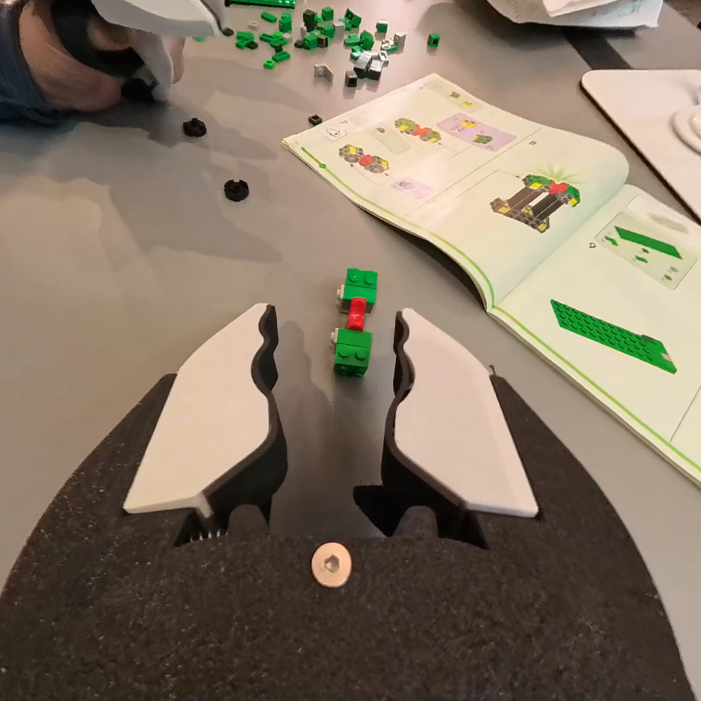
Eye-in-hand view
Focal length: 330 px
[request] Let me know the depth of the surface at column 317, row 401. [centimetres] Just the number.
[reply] 16.1
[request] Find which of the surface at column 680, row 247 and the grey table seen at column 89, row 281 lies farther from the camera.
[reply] surface at column 680, row 247
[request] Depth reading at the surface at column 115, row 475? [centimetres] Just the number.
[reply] 6.5
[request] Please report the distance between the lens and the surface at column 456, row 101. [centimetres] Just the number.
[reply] 28.3
